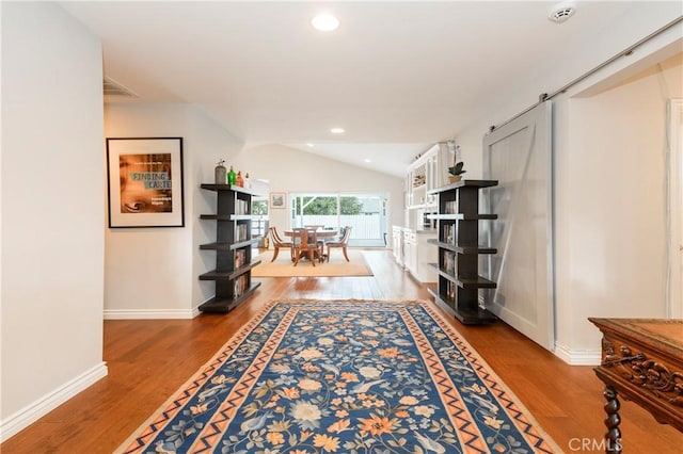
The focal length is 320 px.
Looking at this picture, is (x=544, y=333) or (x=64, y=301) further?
(x=544, y=333)

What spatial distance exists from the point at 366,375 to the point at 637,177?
2.32 meters

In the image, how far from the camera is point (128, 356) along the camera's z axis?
2449 mm

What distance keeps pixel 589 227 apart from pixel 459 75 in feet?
5.04

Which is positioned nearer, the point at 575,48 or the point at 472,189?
the point at 575,48

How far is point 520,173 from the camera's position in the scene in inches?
111

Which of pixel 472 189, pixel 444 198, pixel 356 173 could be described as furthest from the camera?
pixel 356 173

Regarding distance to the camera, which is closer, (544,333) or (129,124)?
(544,333)

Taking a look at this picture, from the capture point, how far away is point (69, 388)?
185 cm

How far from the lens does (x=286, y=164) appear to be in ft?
34.5

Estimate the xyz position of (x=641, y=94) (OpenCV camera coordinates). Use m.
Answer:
(2.09, -0.93, 2.25)

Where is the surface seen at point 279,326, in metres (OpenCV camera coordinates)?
(-0.59, 0.95, 3.06)

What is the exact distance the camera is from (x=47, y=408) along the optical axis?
5.61 feet

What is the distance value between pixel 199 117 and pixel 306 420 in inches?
126

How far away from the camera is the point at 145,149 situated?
334 cm

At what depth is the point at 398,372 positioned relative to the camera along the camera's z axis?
2.14 m

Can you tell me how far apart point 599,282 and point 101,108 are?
3.57 metres

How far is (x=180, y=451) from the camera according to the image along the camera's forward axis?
141 cm

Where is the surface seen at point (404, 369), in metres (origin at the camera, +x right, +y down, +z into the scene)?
(0.43, 0.96, 2.18)

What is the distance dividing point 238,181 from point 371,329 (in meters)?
2.39

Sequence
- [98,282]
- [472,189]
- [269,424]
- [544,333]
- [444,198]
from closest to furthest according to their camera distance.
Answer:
[269,424] → [98,282] → [544,333] → [472,189] → [444,198]

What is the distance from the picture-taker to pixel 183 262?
3.37 meters

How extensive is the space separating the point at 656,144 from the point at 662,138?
0.06 metres
